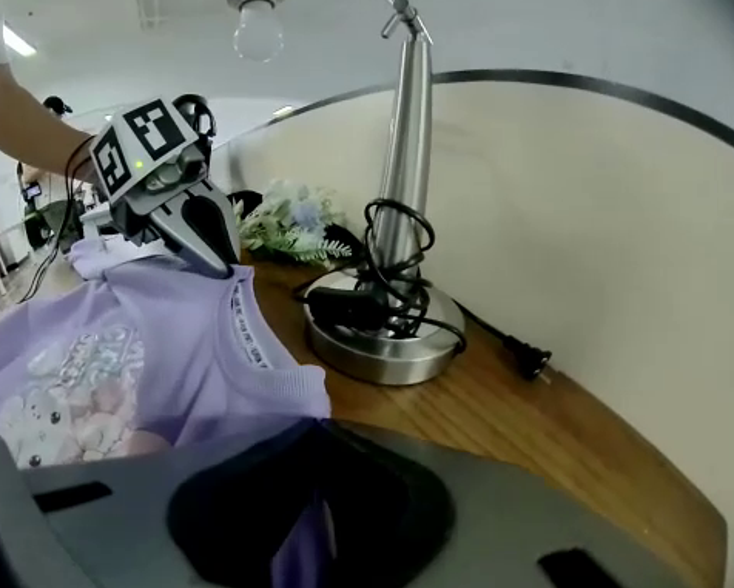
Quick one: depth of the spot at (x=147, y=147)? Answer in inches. 4.9 inches or so.
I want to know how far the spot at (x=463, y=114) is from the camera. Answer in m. 0.218 meters from the camera.
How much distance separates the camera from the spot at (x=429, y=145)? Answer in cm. 14.6 centimeters or so.
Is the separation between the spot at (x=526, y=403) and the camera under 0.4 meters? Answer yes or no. yes
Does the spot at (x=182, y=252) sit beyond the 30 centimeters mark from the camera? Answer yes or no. no
